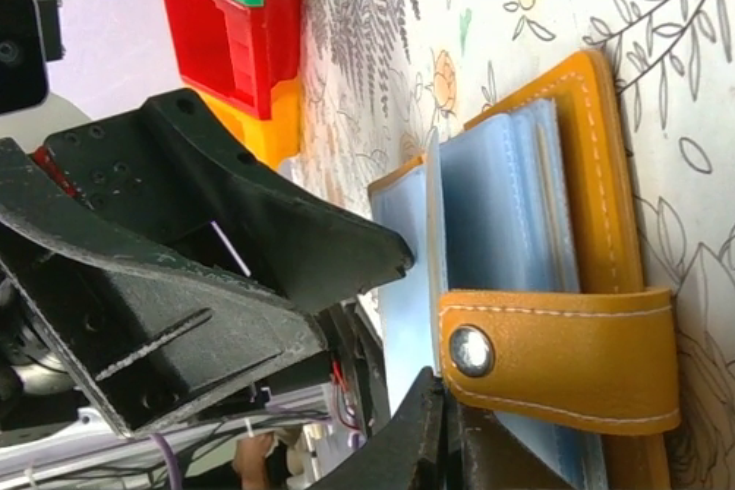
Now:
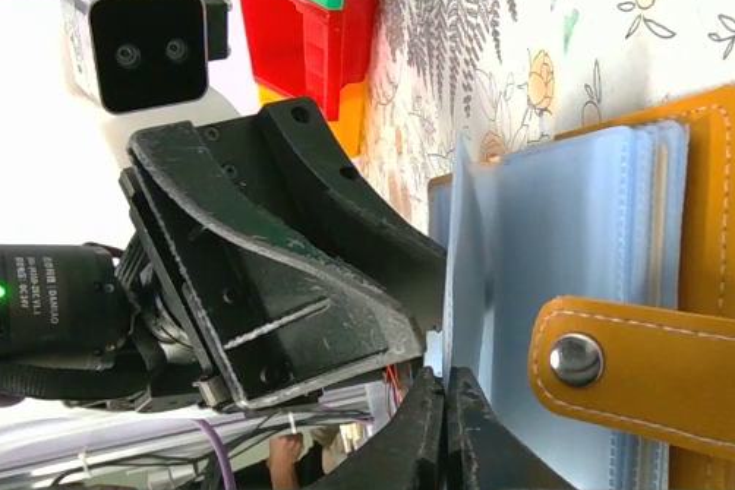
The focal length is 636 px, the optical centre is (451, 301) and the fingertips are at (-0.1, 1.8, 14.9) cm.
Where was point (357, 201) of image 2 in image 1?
[266, 184]
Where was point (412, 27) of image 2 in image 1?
[333, 23]
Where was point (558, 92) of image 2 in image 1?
[459, 94]
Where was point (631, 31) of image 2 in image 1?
[517, 32]
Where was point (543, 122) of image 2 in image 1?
[450, 124]
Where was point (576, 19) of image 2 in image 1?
[469, 19]
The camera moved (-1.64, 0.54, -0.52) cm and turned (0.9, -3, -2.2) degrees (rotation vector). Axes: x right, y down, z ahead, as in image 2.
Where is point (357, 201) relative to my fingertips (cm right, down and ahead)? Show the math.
In image 1: (266, 184)
Lens distortion: small
Corrected for the turn = (266, 184) rotated by (-0.9, 3, 2.2) degrees = (306, 190)
Parallax in x = 306 − 357 = -51 px
Pixels from centre = 306 − 451 = -145 px
Depth = (focal length × move right − pixels from centre × move ahead) ÷ parallax = (636 × (-1.64) − (-145) × (-0.52)) ÷ (-51) = (-1043.04 − 75.4) ÷ (-51) = -1118.44 ÷ (-51) = 21.9 cm
Right of the camera = (x − centre x) × depth ÷ focal length = (357 − 451) × 21.9 ÷ 636 = -3.2 cm
Down from the camera = (y − centre y) × depth ÷ focal length = (201 − 301) × 21.9 ÷ 636 = -3.4 cm
From the fingertips = (right, down, depth) − fingertips = (-3.2, -3.4, 21.9) − (-0.1, 1.8, 14.9) = (-3.1, -5.2, 7.0) cm
Between the fingers? no
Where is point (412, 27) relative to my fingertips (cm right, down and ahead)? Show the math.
In image 1: (333, 23)
Lens distortion: small
Corrected for the turn = (333, 23) rotated by (-0.9, 3, 2.2) degrees = (378, 33)
Parallax in x = 378 − 412 = -34 px
Pixels from centre = 378 − 451 = -73 px
Depth = (focal length × move right − pixels from centre × move ahead) ÷ parallax = (636 × (-1.64) − (-73) × (-0.52)) ÷ (-34) = (-1043.04 − 37.96) ÷ (-34) = -1081 ÷ (-34) = 31.8 cm
Right of the camera = (x − centre x) × depth ÷ focal length = (412 − 451) × 31.8 ÷ 636 = -2.0 cm
Down from the camera = (y − centre y) × depth ÷ focal length = (27 − 301) × 31.8 ÷ 636 = -13.7 cm
From the fingertips = (right, down, depth) − fingertips = (-2.0, -13.7, 31.8) − (-0.1, 1.8, 14.9) = (-1.9, -15.5, 16.9) cm
Between the fingers? no
